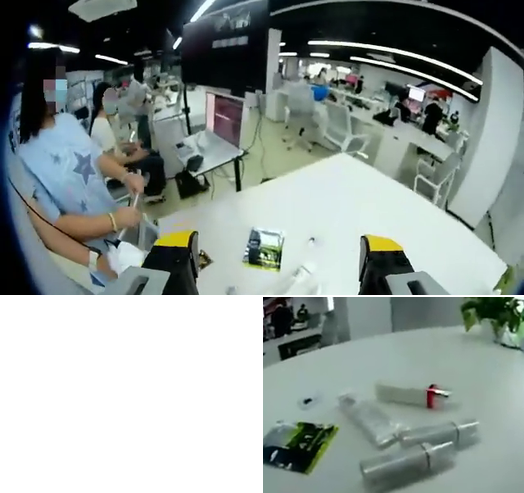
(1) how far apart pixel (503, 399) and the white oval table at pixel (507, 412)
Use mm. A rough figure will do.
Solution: 57
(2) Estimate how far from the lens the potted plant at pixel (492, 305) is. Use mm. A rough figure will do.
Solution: 897
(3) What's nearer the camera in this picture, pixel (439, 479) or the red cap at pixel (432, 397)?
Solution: pixel (439, 479)
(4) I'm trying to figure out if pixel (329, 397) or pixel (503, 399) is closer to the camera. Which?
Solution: pixel (503, 399)
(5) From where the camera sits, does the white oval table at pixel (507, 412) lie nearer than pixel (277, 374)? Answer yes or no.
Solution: Yes
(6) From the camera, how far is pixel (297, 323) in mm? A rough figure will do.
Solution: 3858
